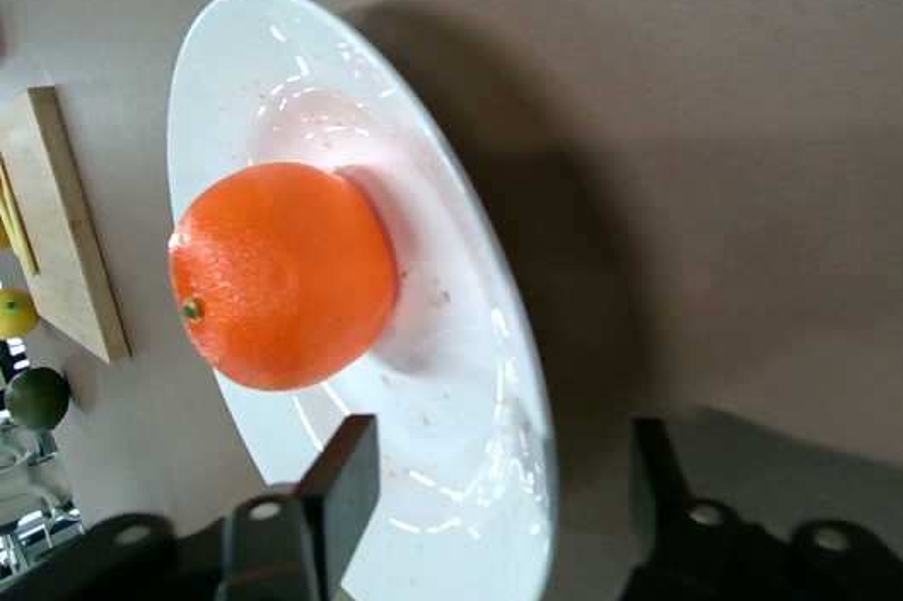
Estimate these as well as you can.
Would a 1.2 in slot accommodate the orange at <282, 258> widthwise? No.
